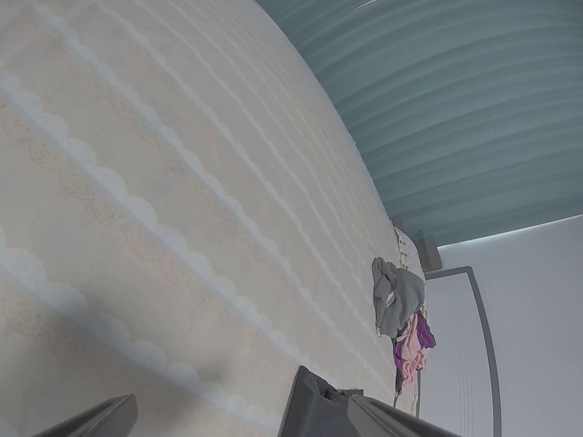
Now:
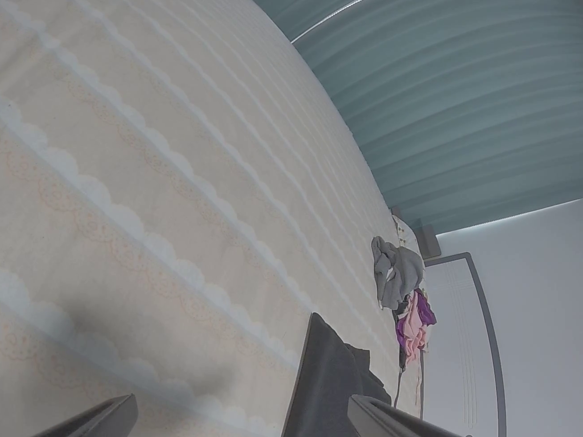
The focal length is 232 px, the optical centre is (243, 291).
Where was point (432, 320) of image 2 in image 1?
[431, 343]
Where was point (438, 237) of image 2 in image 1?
[440, 249]
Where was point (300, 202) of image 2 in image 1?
[293, 235]
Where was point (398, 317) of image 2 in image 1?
[397, 341]
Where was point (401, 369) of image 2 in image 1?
[397, 393]
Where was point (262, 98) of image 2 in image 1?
[255, 110]
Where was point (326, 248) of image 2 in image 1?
[322, 285]
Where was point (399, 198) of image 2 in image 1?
[401, 208]
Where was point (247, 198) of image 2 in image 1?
[226, 244]
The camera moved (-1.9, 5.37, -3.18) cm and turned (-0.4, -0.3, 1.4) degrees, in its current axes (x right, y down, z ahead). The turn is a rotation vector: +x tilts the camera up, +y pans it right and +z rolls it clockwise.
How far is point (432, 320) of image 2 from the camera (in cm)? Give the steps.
In image 1: (431, 343)
Lens distortion: too large to triangulate
Depth ≈ 67.2 cm
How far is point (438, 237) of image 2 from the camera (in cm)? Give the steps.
In image 1: (440, 249)
Lens distortion: too large to triangulate
Depth ≈ 147.2 cm
